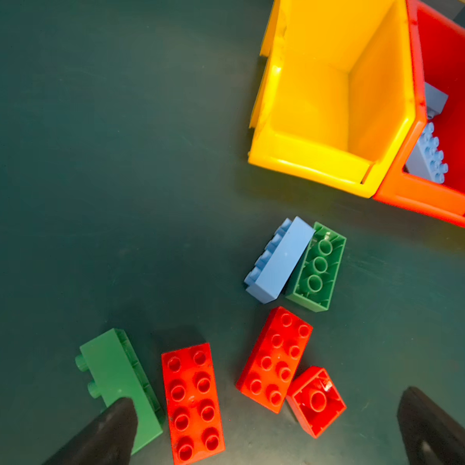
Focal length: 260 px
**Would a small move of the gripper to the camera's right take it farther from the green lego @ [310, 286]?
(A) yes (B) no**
B

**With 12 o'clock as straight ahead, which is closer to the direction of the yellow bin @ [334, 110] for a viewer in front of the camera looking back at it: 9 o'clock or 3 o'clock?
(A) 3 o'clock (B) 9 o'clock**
B

